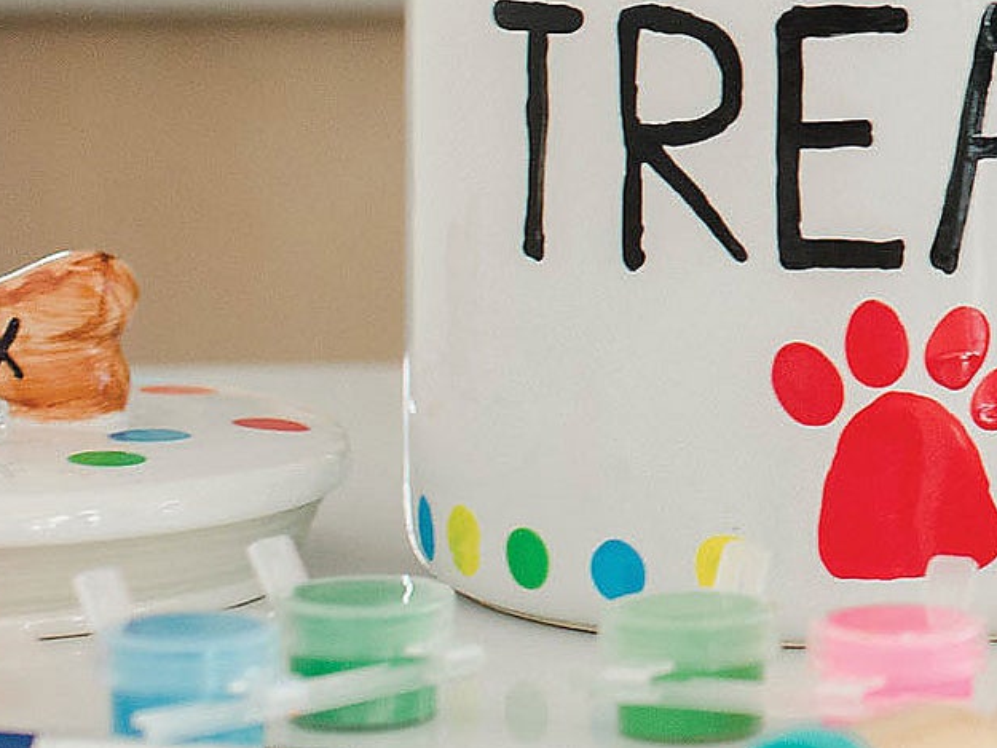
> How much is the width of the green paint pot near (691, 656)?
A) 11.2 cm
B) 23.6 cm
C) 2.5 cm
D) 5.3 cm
C)
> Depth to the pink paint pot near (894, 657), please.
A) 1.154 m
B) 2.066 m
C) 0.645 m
C)
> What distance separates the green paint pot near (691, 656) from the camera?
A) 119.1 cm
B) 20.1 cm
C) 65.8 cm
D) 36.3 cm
C)
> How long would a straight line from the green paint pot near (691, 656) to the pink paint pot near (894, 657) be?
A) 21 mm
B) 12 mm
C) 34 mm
C)
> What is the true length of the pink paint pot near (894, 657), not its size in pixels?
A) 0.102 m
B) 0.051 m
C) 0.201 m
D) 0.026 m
D)
